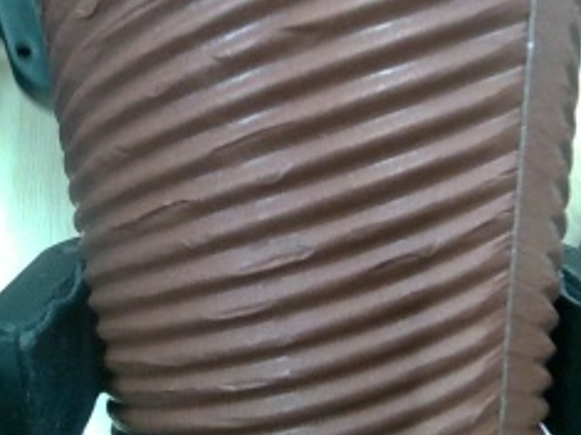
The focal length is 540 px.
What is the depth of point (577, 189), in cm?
22.2
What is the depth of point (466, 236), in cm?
5.7
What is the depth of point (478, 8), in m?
0.05
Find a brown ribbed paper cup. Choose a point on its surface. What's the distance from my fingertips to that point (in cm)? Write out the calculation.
Where the fingertips would meet: pixel (303, 268), depth ≈ 11.2 cm
Brown ribbed paper cup: pixel (315, 92), depth ≈ 5.2 cm
Forward = object depth − fingertip depth = 5.2 − 11.2 = -6.0 cm
Right of the fingertips ≈ -0.4 cm
Down from the fingertips ≈ -2.1 cm
Straight-line distance = √(forward² + right² + down²) = √((-6.0)² + (-0.4)² + (-2.1)²) = 6.4 cm
